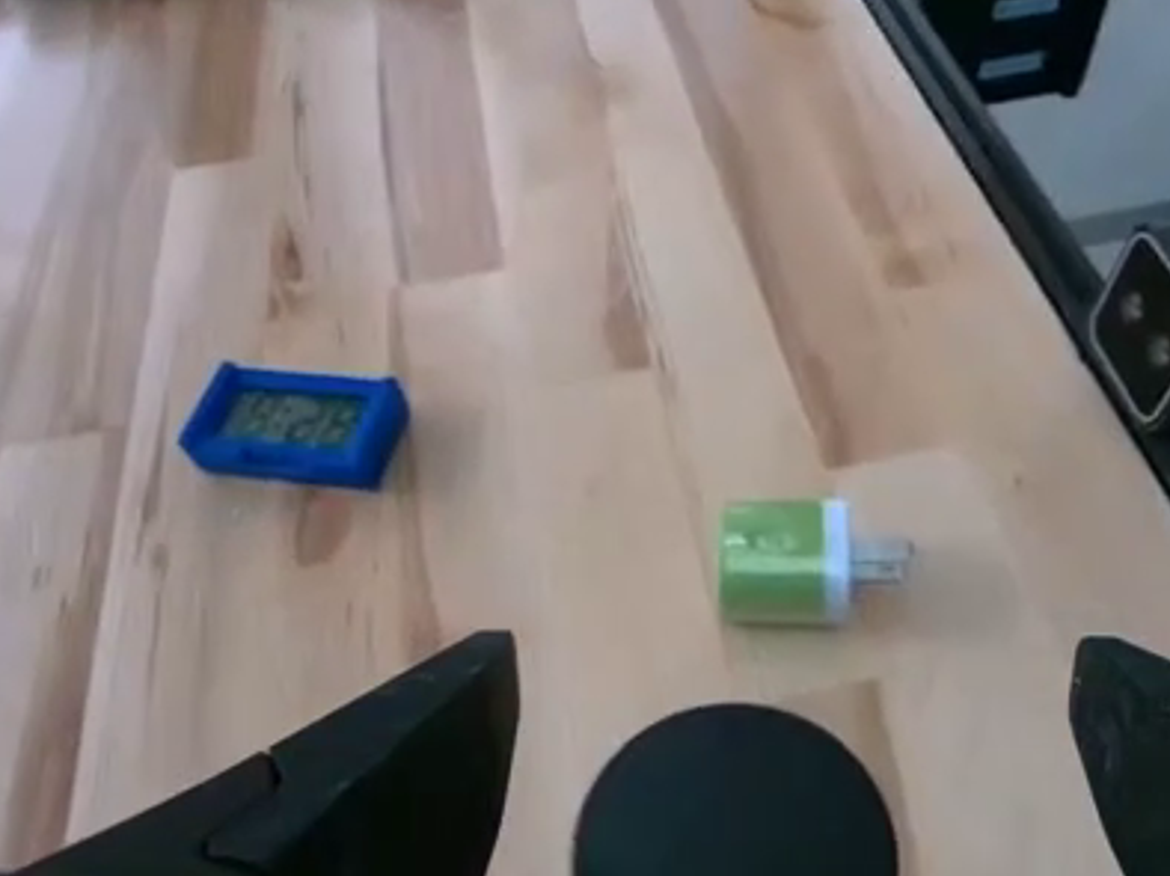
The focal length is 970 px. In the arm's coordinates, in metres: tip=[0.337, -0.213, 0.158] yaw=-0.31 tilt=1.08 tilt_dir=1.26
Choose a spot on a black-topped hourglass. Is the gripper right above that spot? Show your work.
Black-topped hourglass: at (737, 859)
Where the gripper would land: (777, 829)
Error right in the image ≈ -0.006 m
Error up in the image ≈ -0.004 m
Image right, in the arm's axes = (cos(yaw), sin(yaw)) = (cos(-0.31), sin(-0.31)) = (0.952, -0.305)
Image up, in the arm's axes = (-sin(yaw), cos(yaw)) = (0.305, 0.952)
Move = error right × image right + error up × image up = -0.006 × (0.952, -0.305) + (-0.004) × (0.305, 0.952) = (-0.007, -0.002) m
Goal = tip + move = (0.337, -0.213) + (-0.007, -0.002) = (0.330, -0.215) m
Length of the move = √((-0.007)² + (-0.002)²) = 0.007 m
Lined up (within 0.02 m)? 0.007 < 0.02, so yes
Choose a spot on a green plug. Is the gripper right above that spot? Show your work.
Green plug: at (788, 559)
Where the gripper would land: (777, 829)
Error right in the image ≈ 0.011 m
Error up in the image ≈ 0.098 m
Image right, in the arm's axes = (cos(yaw), sin(yaw)) = (cos(-0.31), sin(-0.31)) = (0.952, -0.305)
Image up, in the arm's axes = (-sin(yaw), cos(yaw)) = (0.305, 0.952)
Move = error right × image right + error up × image up = 0.011 × (0.952, -0.305) + 0.098 × (0.305, 0.952) = (0.040, 0.090) m
Goal = tip + move = (0.337, -0.213) + (0.040, 0.090) = (0.377, -0.123) m
Length of the move = √(0.040² + 0.090²) = 0.098 m
Lined up (within 0.02 m)? 0.098 ≥ 0.02, so no
